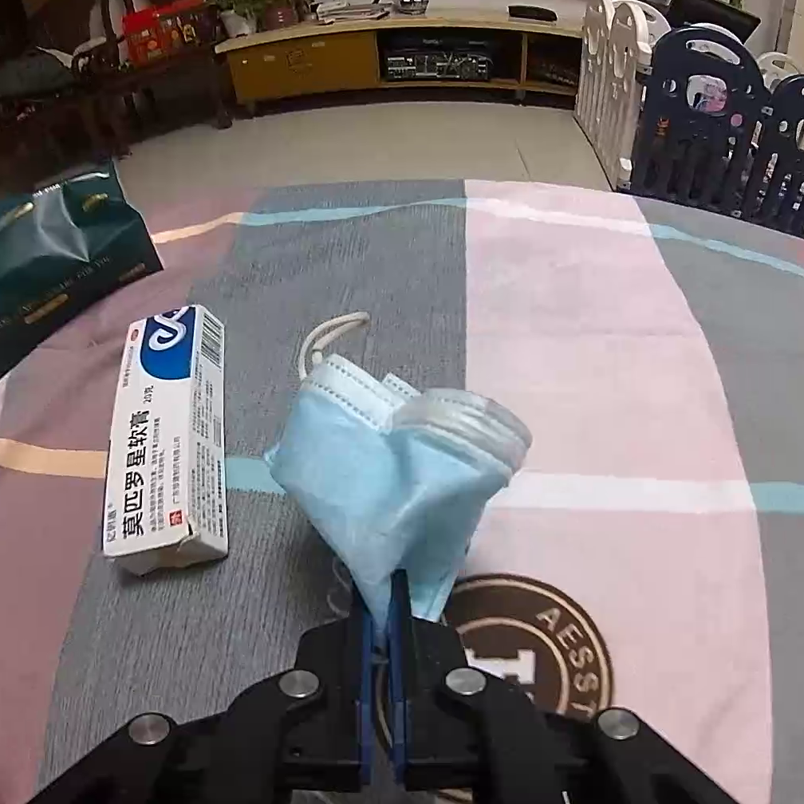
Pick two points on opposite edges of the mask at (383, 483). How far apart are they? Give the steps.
True size ≈ 5.8 cm
Edge pixels: (288, 419), (468, 541)
Size in pixels = √((468 − 288)² + (541 − 419)²) = 217 px
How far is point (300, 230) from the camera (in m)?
0.290
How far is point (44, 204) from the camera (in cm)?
22.5
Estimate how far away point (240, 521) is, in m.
0.188
